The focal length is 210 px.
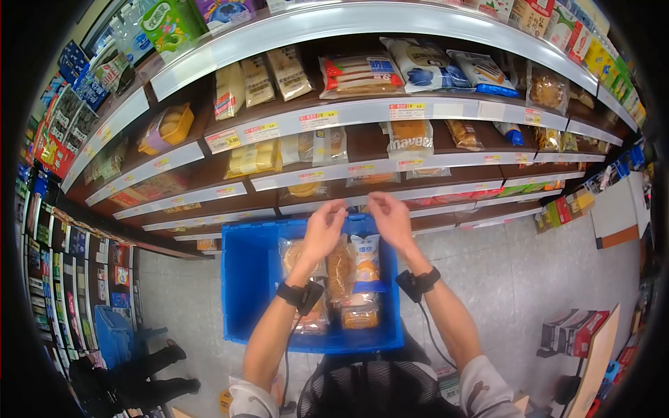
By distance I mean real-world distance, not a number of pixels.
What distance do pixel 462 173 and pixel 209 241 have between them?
4.954 ft

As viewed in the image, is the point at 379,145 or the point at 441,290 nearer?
the point at 441,290

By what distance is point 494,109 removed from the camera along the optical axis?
1.027ft

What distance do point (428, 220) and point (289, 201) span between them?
1025mm

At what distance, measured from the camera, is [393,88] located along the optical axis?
12.02 inches

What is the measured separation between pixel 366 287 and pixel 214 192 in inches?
22.12

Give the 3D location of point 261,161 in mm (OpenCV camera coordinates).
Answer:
(-198, -121, 491)

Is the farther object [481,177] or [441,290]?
[481,177]

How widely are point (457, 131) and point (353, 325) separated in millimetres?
699

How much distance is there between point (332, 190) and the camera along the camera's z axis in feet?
2.366

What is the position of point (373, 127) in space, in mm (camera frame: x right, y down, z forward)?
(80, -219, 529)

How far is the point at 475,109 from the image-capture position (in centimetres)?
31.6

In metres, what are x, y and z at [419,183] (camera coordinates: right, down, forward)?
(0.271, -0.097, 0.719)

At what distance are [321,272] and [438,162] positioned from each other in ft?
1.704

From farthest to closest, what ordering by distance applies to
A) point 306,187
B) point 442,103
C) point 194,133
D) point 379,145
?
point 306,187 → point 379,145 → point 194,133 → point 442,103

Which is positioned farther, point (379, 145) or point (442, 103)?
point (379, 145)

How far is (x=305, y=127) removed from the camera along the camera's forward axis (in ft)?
1.124

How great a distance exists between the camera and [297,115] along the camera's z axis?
0.326 meters

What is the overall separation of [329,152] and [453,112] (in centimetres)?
28.6

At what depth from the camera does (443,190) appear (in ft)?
2.404

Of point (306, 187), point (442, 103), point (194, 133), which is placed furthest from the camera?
point (306, 187)

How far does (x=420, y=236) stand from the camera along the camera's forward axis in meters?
1.407

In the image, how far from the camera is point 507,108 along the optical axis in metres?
0.307
